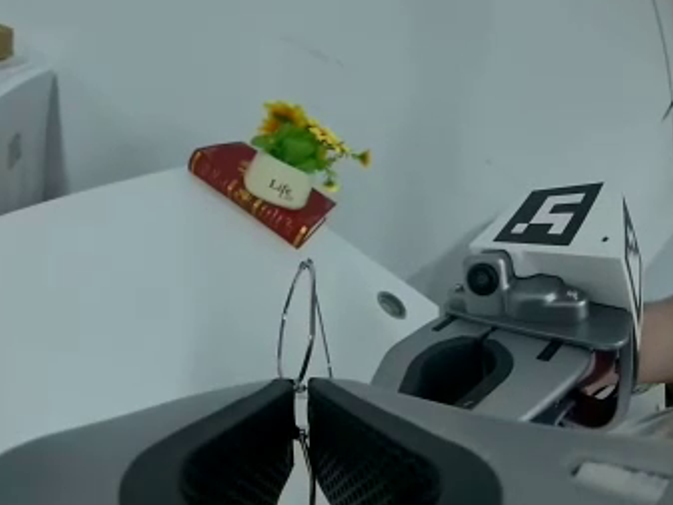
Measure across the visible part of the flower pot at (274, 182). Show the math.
Actual span ≈ 11.5 cm
Edge pixels: (248, 168), (305, 197)
Apparent span = √((305 - 248)² + (197 - 168)²) = 64 px
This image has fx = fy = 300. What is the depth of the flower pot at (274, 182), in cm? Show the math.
Depth = focal length · actual span / apparent span = 300 · 11.5 / 64 = 53.9 cm
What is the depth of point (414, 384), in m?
0.127
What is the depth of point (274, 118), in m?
0.547
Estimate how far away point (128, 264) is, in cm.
35.1
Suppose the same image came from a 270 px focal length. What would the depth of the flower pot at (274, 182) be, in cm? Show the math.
Depth = focal length · actual span / apparent span = 270 · 11.5 / 64 = 48.5 cm
